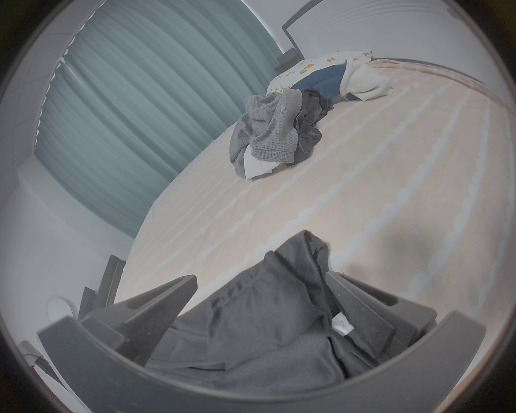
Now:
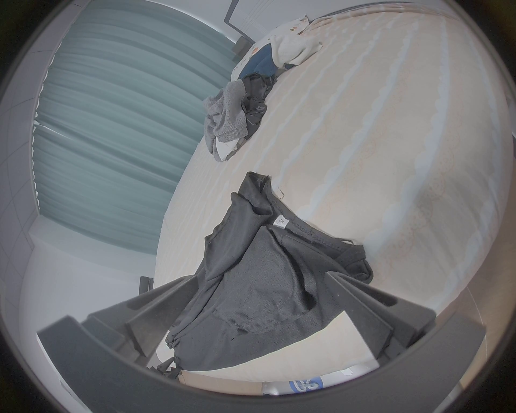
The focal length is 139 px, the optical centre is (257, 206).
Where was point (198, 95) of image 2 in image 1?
[228, 91]
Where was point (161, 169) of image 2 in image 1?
[166, 154]
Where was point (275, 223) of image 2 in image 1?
[331, 322]
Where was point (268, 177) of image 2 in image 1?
[326, 245]
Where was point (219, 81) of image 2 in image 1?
[254, 85]
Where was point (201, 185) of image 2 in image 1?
[207, 194]
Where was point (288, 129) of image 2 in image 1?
[361, 184]
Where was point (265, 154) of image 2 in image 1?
[322, 204]
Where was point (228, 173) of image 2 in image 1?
[252, 199]
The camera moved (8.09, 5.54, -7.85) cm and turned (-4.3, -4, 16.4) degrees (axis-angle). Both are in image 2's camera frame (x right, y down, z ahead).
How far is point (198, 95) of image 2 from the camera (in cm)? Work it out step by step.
In image 1: (228, 91)
Lens distortion: too large to triangulate
Depth ≈ 110.4 cm
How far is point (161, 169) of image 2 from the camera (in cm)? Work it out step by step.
In image 1: (166, 154)
Lens distortion: too large to triangulate
Depth ≈ 141.9 cm
